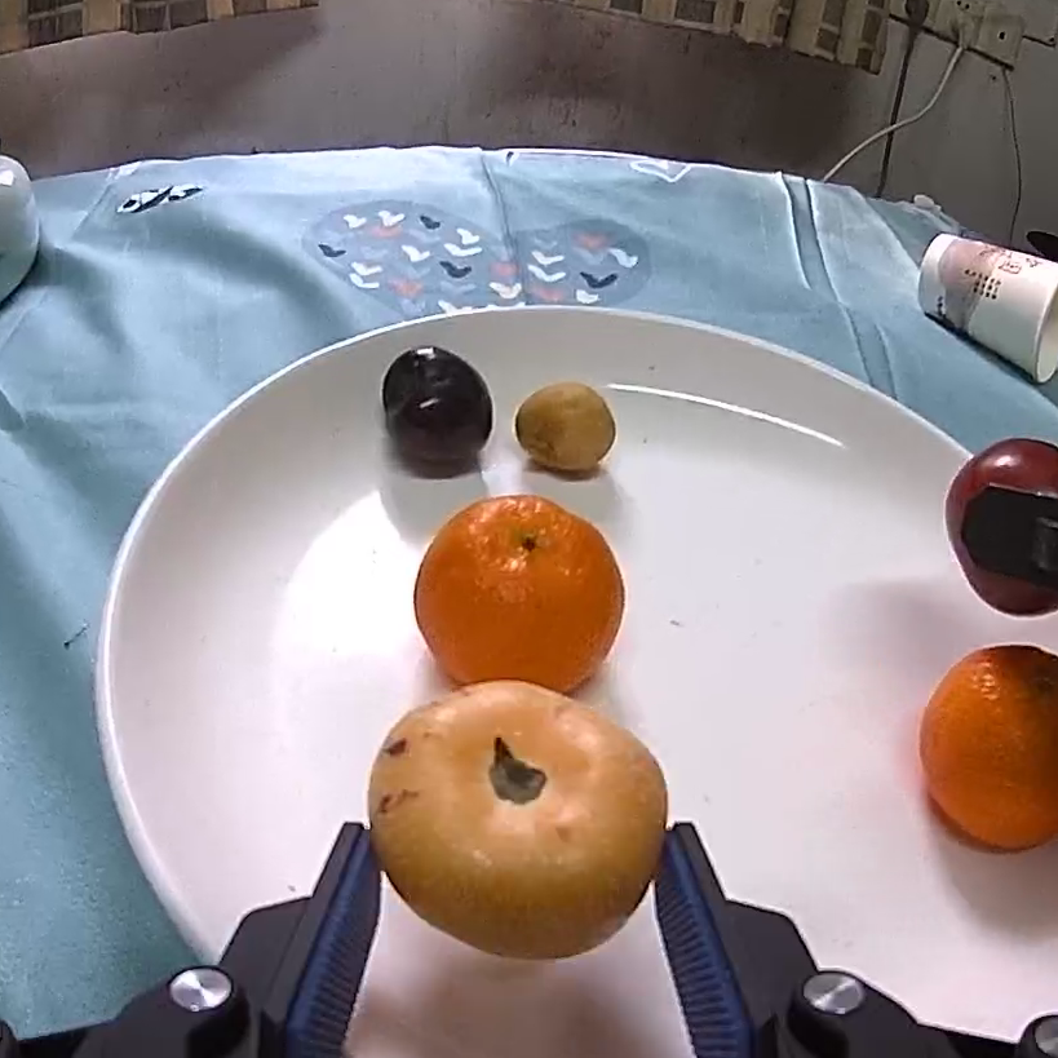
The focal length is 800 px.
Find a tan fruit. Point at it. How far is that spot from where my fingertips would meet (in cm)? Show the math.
Where the fingertips would meet: at (511, 843), depth ≈ 13.1 cm
Tan fruit: at (517, 811), depth ≈ 10.7 cm
Forward = object depth − fingertip depth = 10.7 − 13.1 = -2.4 cm
Right of the fingertips ≈ 0.1 cm
Down from the fingertips ≈ -1.1 cm
Total distance = √(forward² + right² + down²) = √((-2.4)² + 0.1² + (-1.1)²) = 2.6 cm
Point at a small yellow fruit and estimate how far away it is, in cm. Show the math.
Position in the image: (567, 426)
Opposite edges: (533, 393), (601, 461)
Size in pixels = √((601 − 533)² + (461 − 393)²) = 96 px
Physical size ≈ 2.8 cm
Depth = focal length × physical size ÷ size in pixels = 800 × 2.8 ÷ 96 = 23.3 cm
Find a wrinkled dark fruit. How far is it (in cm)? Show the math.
Position in the image: (438, 410)
Opposite edges: (386, 420), (490, 399)
Size in pixels = √((490 − 386)² + (420 − 399)²) = 106 px
Physical size ≈ 3.0 cm
Depth = focal length × physical size ÷ size in pixels = 800 × 3.0 ÷ 106 = 22.6 cm
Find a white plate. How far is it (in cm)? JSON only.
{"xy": [769, 503], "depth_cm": 23.6}
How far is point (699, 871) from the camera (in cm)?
10.2
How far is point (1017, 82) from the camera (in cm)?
79.2
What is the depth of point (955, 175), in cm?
89.8
